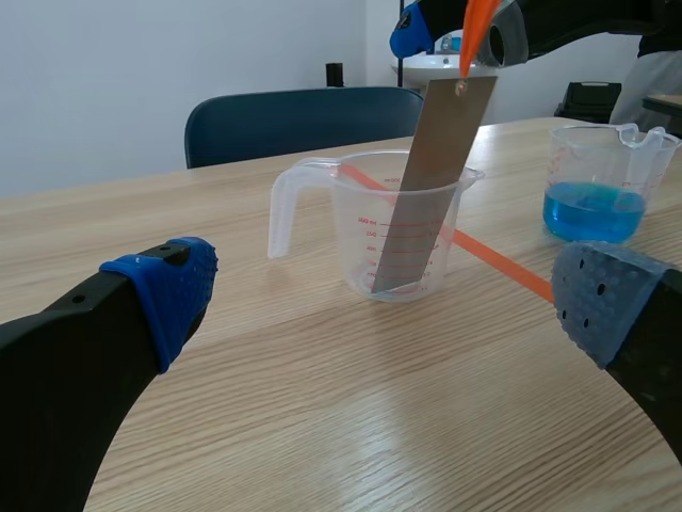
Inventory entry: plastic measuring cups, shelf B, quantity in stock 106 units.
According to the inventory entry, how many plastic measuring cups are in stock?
106 units
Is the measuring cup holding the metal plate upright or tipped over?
Upright
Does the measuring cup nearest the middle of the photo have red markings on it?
Yes, it does
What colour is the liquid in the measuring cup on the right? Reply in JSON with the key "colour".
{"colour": "blue"}
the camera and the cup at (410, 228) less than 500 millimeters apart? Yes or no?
yes
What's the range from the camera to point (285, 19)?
1672 millimeters
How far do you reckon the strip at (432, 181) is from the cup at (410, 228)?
30 millimeters
